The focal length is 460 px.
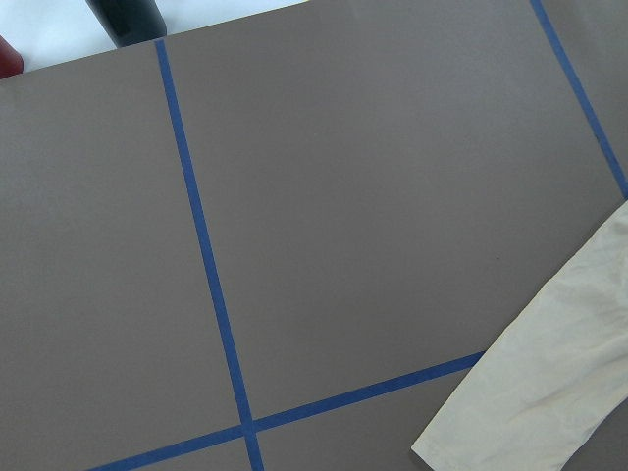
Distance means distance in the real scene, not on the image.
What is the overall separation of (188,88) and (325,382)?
0.317 metres

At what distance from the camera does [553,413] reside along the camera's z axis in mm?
382

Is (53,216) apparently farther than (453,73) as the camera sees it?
No

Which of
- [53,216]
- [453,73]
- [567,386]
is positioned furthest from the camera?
[453,73]

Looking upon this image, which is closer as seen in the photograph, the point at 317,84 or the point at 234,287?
the point at 234,287

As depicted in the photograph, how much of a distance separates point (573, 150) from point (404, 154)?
6.52 inches

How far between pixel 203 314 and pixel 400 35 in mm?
346

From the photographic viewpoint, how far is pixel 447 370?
0.397 meters

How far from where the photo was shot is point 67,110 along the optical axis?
0.460 meters

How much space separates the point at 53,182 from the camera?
0.441 m

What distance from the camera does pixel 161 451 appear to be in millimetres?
382

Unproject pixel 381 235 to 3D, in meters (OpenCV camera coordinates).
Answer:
(0.062, -0.002, 0.426)

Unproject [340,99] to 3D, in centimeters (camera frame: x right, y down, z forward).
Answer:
(2.7, -14.0, 46.1)

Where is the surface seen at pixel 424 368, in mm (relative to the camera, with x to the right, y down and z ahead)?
(96, 114, 398)

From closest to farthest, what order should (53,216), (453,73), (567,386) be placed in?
(567,386) < (53,216) < (453,73)

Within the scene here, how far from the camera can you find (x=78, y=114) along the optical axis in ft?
1.505

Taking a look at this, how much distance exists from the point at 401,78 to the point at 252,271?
9.75 inches

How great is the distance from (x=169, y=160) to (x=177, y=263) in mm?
104

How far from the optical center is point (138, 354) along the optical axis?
0.402 metres

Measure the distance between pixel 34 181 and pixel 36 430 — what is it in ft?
0.750

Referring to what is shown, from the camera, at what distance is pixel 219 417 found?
1.276 feet

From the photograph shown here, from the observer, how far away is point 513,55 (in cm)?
47.2
